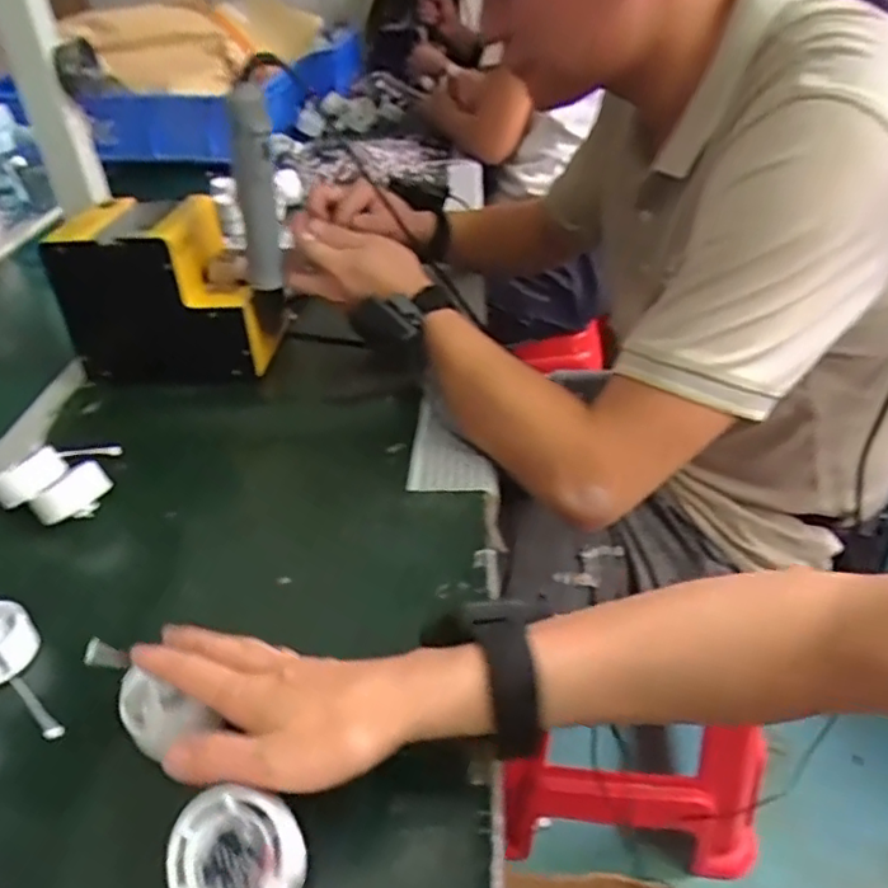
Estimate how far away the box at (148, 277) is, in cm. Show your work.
Endpoints: (57, 302), (277, 302)
Actual size ~ 22.0 cm
Size in the image = 277 - 57 = 220 px
Focal length ~ 740 px
Depth = focal length * actual size / size in the image = 740 * 22.0 / 220 = 74.0 cm
